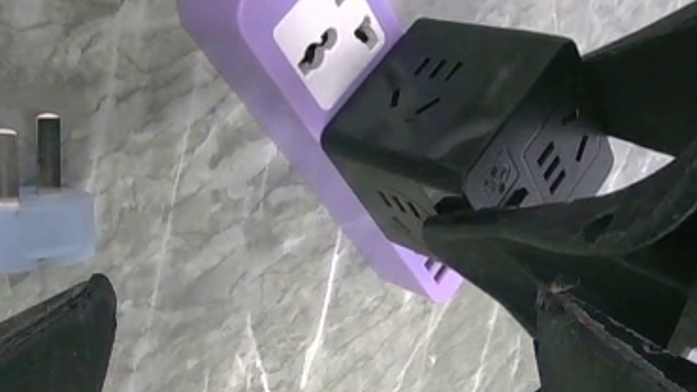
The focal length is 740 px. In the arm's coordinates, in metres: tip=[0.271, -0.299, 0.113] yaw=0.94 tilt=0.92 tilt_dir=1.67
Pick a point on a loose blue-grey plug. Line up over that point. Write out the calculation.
Loose blue-grey plug: at (8, 219)
Spot straight below the gripper: (94, 193)
Offset right in the picture ≈ -0.035 m
Offset up in the picture ≈ 0.008 m (measured in the arm's xy plane; from this camera angle, the point appears below the landing spot)
Picture right, in the arm's axes = (cos(yaw), sin(yaw)) = (cos(0.94), sin(0.94)) = (0.590, 0.808)
Picture up, in the arm's axes = (-sin(yaw), cos(yaw)) = (-0.808, 0.590)
Move = offset right × picture right + offset up × picture up = -0.035 × (0.590, 0.808) + 0.008 × (-0.808, 0.590) = (-0.027, -0.024) m
Target = tip + move = (0.271, -0.299) + (-0.027, -0.024) = (0.244, -0.323) m
Distance to move = √((-0.027)² + (-0.024)²) = 0.036 m
Lined up before the move (within 0.02 m)? 0.036 ≥ 0.02, so no
